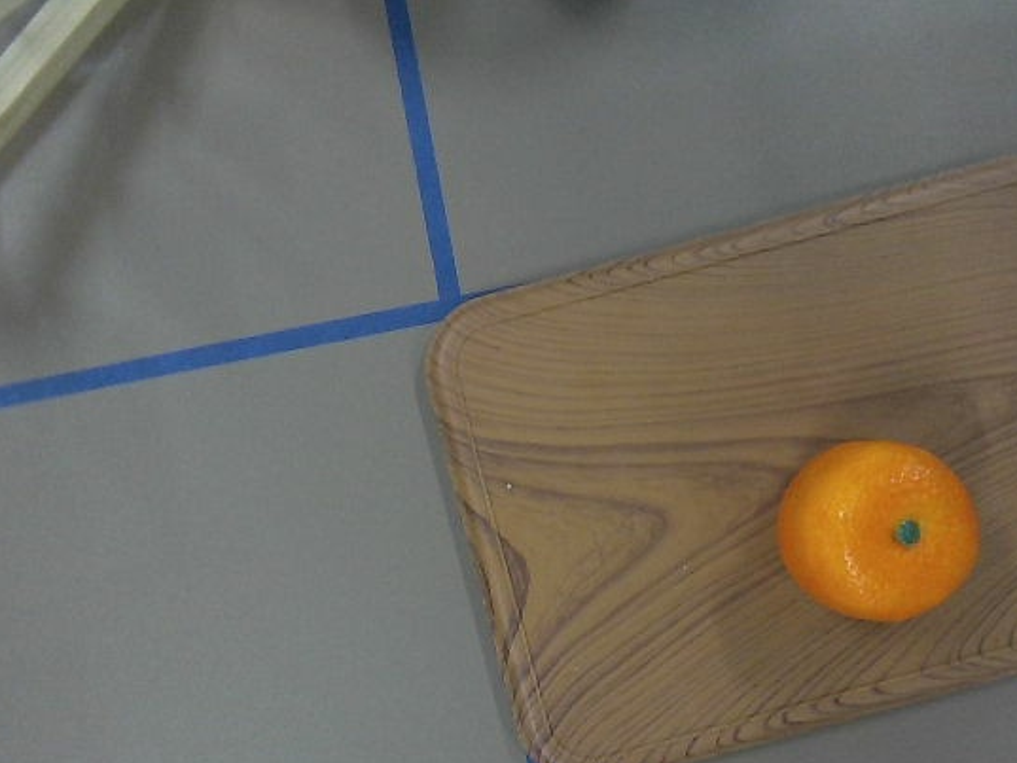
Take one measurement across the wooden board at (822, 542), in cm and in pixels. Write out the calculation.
Real span ≈ 21.5 cm
Endpoints: (740, 233), (867, 711)
Span in pixels = √((867 − 740)² + (711 − 233)²) = 495 px
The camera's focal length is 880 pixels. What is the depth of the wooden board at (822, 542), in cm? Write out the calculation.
Distance = focal length × real span / span in pixels = 880 × 21.5 / 495 = 38.2 cm
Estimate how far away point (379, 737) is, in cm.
39.4
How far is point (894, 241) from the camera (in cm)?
38.9
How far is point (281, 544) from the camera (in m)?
0.400
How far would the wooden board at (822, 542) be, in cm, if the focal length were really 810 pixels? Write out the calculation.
Distance = focal length × real span / span in pixels = 810 × 21.5 / 495 = 35.2 cm
